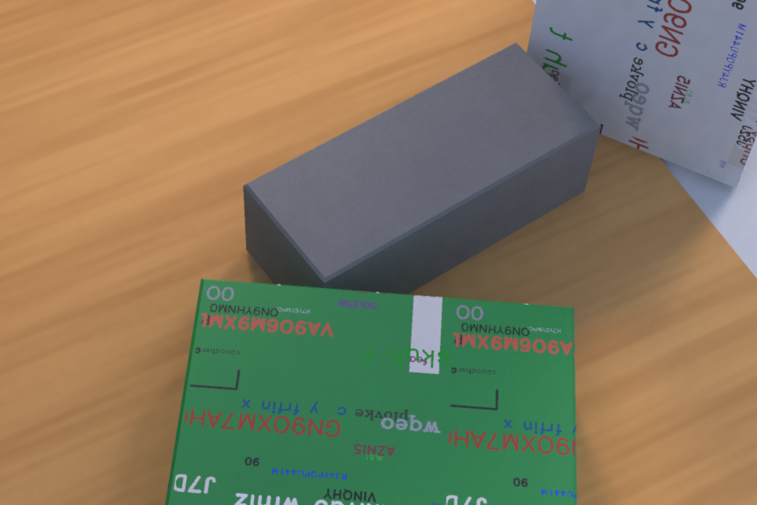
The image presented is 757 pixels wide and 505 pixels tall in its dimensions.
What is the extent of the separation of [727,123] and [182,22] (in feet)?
0.49

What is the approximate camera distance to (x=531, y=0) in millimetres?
421

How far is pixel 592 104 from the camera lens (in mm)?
386

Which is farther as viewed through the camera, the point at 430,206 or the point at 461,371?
the point at 430,206

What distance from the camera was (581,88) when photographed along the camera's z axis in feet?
1.26

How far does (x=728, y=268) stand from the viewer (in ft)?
1.22

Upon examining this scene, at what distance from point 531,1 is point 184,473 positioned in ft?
0.61

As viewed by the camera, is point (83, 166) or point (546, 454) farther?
point (83, 166)

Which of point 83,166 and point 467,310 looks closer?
point 467,310

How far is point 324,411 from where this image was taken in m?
0.31

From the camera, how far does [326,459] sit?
306mm

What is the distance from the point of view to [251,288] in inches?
12.95

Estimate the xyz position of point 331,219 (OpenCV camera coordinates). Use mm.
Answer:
(-11, -7, 340)

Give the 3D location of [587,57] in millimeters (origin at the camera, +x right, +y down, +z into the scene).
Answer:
(52, -49, 374)

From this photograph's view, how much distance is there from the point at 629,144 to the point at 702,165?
0.064 ft

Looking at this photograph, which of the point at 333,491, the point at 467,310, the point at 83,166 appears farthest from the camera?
the point at 83,166

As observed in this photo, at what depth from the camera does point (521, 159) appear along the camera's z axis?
1.158 ft

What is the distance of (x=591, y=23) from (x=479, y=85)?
0.03 metres

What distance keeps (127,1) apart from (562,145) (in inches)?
5.30

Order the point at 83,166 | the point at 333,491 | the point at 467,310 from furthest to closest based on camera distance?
the point at 83,166, the point at 467,310, the point at 333,491

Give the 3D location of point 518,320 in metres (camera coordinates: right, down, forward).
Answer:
(0.031, 0.015, 0.327)

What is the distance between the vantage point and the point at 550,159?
357 mm

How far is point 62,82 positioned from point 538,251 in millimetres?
134
